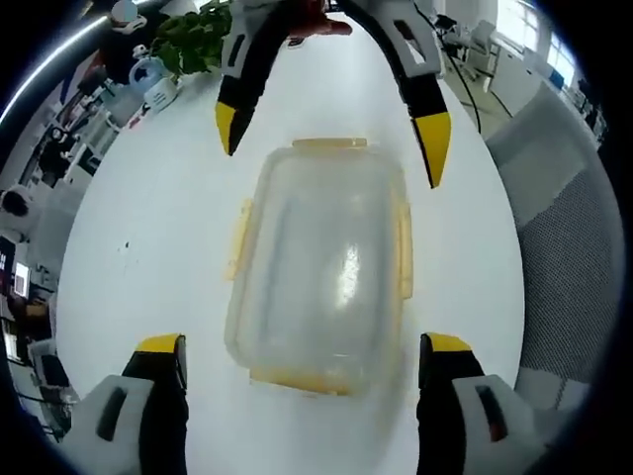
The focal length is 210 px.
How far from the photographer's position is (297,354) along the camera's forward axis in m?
0.169

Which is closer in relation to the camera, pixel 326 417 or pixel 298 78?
pixel 326 417

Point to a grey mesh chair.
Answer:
[569,237]

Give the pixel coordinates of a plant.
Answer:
(193,35)

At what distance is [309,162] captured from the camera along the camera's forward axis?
0.245 m

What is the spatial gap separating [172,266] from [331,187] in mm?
222

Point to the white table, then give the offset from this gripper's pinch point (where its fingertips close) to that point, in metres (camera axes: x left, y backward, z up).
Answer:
[147,247], offset (0.246, -0.123, 0.038)

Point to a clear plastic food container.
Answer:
(321,262)

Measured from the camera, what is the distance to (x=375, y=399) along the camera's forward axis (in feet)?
0.463

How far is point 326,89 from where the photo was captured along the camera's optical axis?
1.010 ft

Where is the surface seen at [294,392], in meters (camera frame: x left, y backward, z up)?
(0.016, -0.156, -0.141)

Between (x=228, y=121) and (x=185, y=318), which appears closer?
(x=228, y=121)

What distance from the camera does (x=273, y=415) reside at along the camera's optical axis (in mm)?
148

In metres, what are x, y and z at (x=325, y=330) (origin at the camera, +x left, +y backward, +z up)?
(-0.013, -0.174, -0.080)

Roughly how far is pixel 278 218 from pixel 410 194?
147 millimetres

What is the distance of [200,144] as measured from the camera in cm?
30.8

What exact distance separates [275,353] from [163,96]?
76.3cm

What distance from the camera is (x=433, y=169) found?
106mm

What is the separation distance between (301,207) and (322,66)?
1.244 feet

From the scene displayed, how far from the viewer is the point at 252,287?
0.655 ft

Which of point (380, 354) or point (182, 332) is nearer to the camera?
point (380, 354)
